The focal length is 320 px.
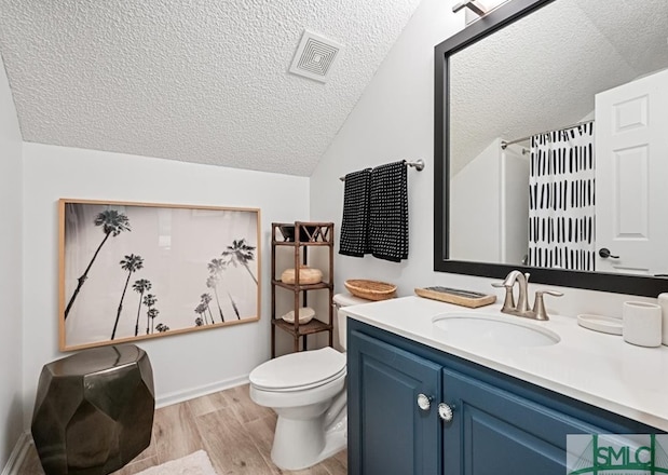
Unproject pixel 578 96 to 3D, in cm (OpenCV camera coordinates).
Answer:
(86, -50, 112)

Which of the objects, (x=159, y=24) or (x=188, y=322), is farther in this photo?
(x=188, y=322)

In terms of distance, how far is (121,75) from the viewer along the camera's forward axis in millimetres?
1553

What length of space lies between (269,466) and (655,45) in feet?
7.21

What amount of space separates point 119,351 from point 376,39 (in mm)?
2169

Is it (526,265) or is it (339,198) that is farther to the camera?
(339,198)

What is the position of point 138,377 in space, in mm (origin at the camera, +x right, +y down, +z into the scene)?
(-939, 672, 1549)

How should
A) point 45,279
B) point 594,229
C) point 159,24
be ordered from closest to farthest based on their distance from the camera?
point 594,229 < point 159,24 < point 45,279

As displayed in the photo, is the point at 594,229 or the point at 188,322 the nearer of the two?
the point at 594,229

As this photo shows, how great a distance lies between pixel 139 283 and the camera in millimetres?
1974

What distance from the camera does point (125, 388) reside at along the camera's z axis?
150 cm

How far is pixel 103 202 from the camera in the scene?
1855 mm

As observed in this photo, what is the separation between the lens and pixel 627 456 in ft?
1.93

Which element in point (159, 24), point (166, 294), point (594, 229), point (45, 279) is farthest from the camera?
point (166, 294)

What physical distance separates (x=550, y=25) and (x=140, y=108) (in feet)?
6.35

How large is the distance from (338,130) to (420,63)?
0.74m

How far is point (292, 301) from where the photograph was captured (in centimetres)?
261

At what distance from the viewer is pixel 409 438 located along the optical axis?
1006mm

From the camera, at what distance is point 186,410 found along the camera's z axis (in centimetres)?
201

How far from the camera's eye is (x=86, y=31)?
136cm

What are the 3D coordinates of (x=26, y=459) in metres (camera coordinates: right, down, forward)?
(-1.48, 1.07, 1.56)

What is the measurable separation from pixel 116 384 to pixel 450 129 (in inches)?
77.6

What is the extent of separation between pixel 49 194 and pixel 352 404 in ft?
6.26
